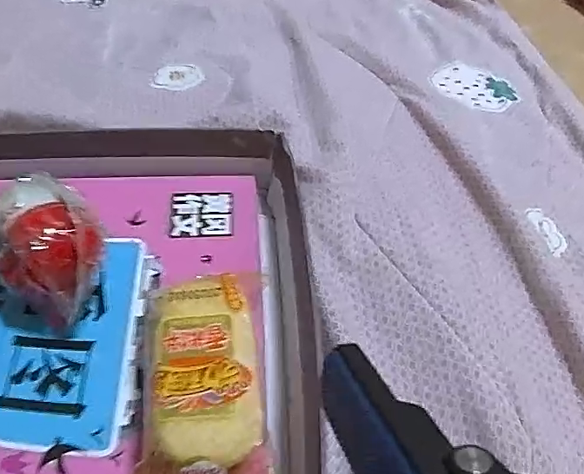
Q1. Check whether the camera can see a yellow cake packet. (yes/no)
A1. Yes

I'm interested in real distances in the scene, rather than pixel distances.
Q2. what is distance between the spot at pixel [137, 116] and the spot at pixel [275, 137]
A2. 4.0 in

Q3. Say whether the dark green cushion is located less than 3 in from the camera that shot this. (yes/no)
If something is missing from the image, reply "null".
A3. null

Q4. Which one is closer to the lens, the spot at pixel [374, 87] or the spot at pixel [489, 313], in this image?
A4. The spot at pixel [489, 313]

